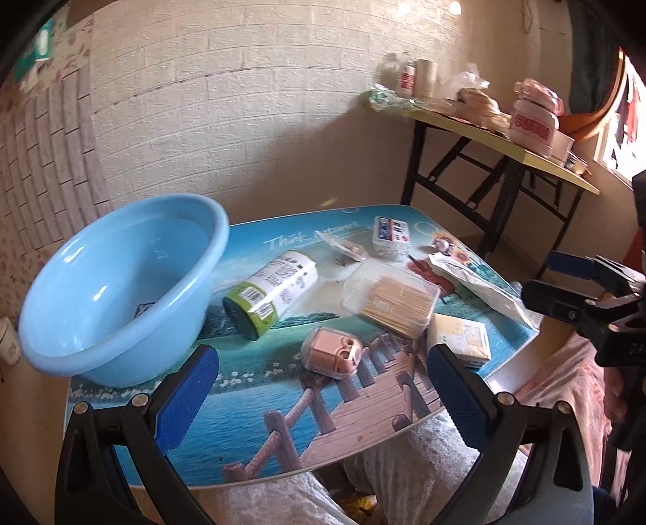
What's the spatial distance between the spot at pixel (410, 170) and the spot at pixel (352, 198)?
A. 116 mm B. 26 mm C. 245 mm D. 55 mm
C

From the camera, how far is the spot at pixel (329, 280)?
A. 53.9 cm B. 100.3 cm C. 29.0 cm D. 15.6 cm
C

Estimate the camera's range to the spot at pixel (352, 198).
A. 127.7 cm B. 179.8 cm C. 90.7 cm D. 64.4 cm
C

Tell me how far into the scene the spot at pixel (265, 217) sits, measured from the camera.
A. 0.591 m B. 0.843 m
B

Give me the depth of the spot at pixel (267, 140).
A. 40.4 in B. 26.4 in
B

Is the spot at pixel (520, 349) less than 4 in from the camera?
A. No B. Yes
A

